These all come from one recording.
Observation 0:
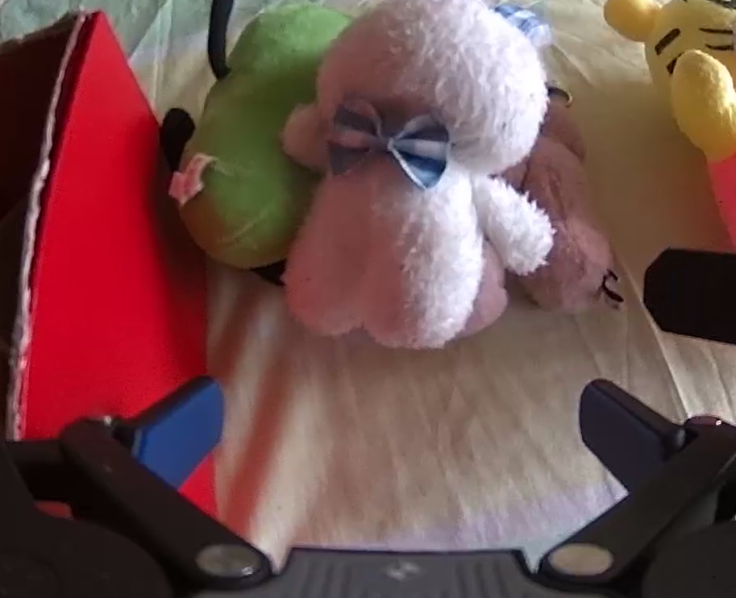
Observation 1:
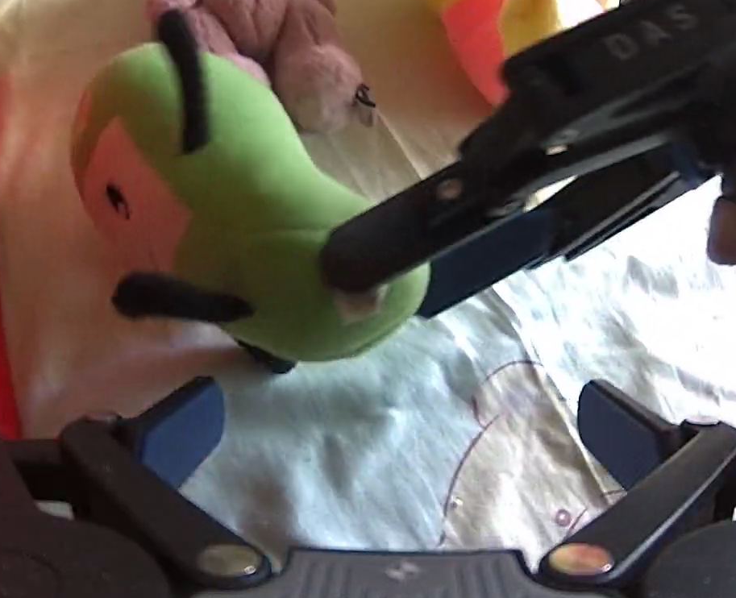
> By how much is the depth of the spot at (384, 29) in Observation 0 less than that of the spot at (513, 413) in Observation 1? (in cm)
5.0 centimetres
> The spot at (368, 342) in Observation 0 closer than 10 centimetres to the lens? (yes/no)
no
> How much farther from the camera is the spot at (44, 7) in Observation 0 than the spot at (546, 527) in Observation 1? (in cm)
19.2 centimetres
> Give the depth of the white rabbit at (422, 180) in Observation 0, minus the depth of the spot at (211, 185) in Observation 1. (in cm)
3.6 centimetres
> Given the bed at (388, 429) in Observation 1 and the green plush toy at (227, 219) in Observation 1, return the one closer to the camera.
the green plush toy
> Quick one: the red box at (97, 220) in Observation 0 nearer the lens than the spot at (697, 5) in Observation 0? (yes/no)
yes
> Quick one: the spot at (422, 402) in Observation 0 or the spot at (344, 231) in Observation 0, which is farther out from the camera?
the spot at (422, 402) in Observation 0
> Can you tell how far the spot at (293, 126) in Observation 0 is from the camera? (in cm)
20.4 centimetres
